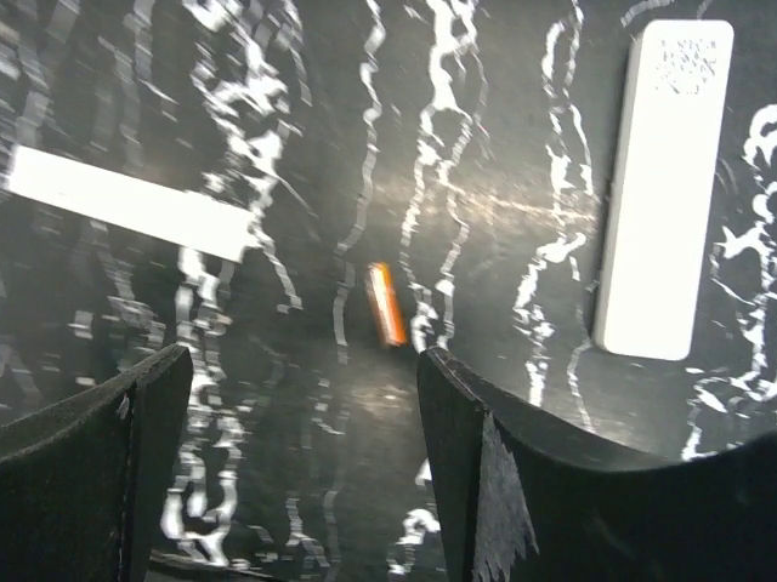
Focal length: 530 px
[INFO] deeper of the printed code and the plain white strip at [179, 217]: plain white strip
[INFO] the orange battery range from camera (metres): 0.27
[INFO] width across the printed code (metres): 0.02
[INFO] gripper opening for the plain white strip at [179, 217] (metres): 0.03
